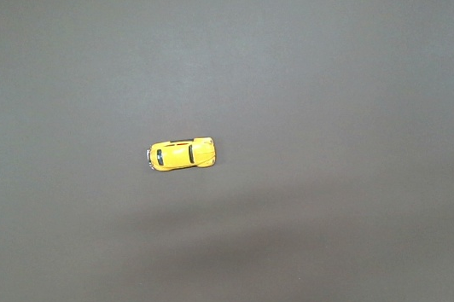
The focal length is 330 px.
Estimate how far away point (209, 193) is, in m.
0.57
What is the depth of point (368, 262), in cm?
61.1
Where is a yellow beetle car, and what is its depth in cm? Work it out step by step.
Position in the image: (167, 156)
Opposite edges: (147, 157), (215, 151)
Size in pixels = √((215 - 147)² + (157 - 151)²) = 68 px
Actual size ≈ 11.2 cm
Distance = focal length · actual size / size in pixels = 330 · 11.2 / 68 = 54.4 cm
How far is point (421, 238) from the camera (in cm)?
60.6
